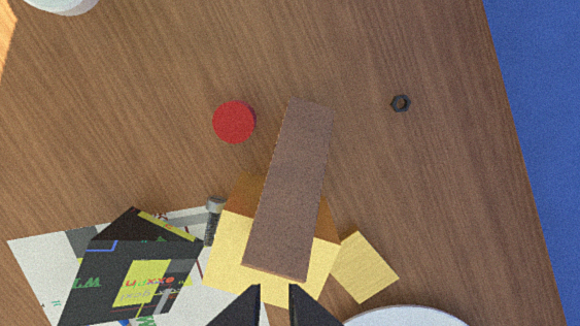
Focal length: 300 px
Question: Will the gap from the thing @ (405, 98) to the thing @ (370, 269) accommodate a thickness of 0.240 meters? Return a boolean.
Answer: false

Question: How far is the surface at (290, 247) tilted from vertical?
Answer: around 40°

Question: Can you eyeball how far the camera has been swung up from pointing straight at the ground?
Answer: around 15°

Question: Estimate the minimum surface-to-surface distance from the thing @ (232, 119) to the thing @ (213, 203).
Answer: around 0.069 meters

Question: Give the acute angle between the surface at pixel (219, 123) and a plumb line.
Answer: around 90°

